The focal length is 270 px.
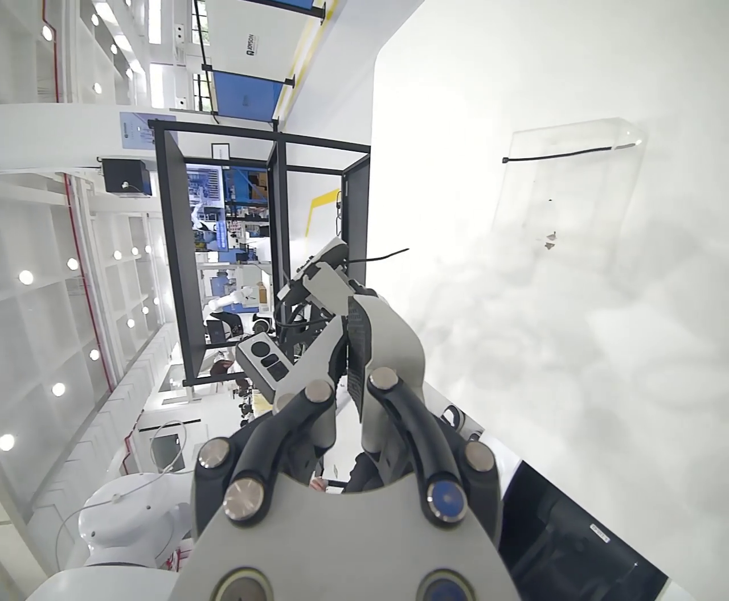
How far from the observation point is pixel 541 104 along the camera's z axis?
0.252m

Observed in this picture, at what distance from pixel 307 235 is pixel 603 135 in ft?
10.566

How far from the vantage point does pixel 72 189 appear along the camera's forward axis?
307.1 centimetres

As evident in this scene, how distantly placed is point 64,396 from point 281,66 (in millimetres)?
4285

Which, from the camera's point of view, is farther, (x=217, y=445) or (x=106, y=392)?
(x=106, y=392)

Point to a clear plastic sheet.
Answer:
(569, 188)

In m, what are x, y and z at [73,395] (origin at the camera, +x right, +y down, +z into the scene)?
(-3.255, 1.126, 3.022)

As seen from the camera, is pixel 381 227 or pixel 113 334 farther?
pixel 113 334

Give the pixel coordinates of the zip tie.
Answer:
[384,258]

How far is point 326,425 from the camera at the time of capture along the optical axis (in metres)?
0.080

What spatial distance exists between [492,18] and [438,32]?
0.109m

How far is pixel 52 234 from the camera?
2.906 meters

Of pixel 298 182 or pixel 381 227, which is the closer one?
pixel 381 227

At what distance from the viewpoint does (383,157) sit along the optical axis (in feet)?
1.797

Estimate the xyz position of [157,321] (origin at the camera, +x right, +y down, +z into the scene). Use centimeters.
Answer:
(-364.6, 43.8, 505.7)

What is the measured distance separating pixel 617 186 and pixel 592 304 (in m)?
0.102

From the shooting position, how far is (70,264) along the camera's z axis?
320.8 centimetres

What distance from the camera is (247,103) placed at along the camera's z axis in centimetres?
314.7

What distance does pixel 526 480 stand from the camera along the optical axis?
0.506 m
